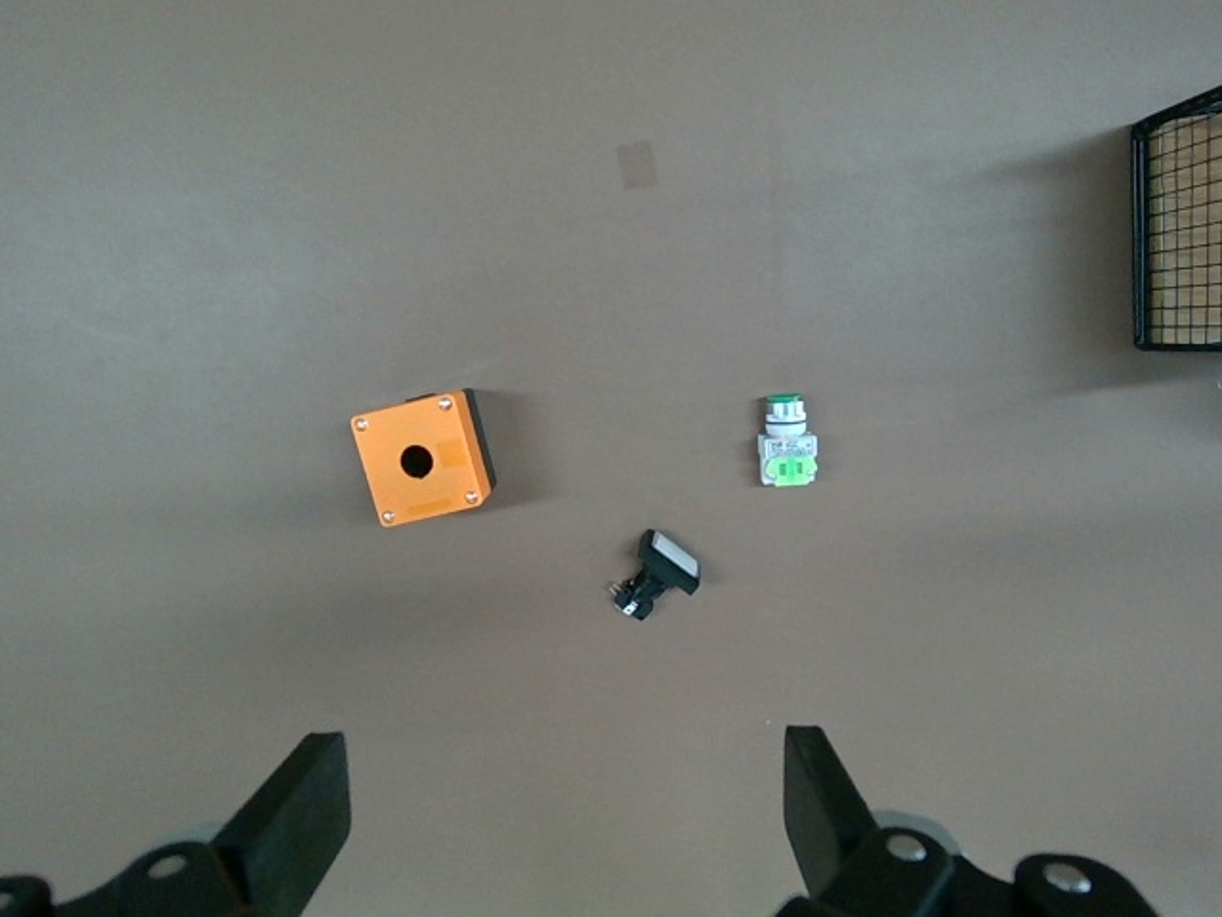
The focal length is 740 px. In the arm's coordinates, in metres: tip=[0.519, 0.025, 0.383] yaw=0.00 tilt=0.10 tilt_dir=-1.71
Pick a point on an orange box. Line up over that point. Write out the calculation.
Orange box: at (422, 447)
Where the gripper would land: (610, 451)
Gap right in the picture ≈ -0.123 m
Gap up in the picture ≈ 0.014 m
Picture right, in the arm's axes = (cos(yaw), sin(yaw)) = (cos(0.00), sin(0.00)) = (1.000, 0.000)
Picture up, in the arm's axes = (-sin(yaw), cos(yaw)) = (0.000, 1.000)
Move = gap right × picture right + gap up × picture up = -0.123 × (1.000, 0.000) + 0.014 × (0.000, 1.000) = (-0.123, 0.014) m
New position = tip + move = (0.519, 0.025) + (-0.123, 0.014) = (0.396, 0.039) m
Length of the move = √((-0.123)² + 0.014²) = 0.124 m
Lined up to begin with (within 0.02 m)? 0.124 ≥ 0.02, so no
